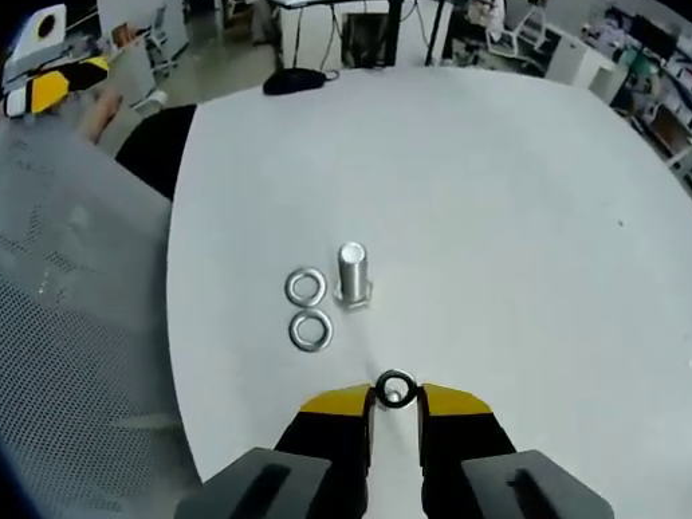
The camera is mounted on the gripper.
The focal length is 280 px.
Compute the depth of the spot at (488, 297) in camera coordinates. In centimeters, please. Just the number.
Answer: 23.1
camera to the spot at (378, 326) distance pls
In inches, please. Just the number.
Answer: 8.8
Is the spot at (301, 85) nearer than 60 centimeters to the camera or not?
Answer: yes
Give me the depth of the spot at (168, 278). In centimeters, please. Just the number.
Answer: 25.3
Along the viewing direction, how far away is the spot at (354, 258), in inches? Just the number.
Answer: 7.0
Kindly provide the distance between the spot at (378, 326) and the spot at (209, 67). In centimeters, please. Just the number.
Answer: 386.4
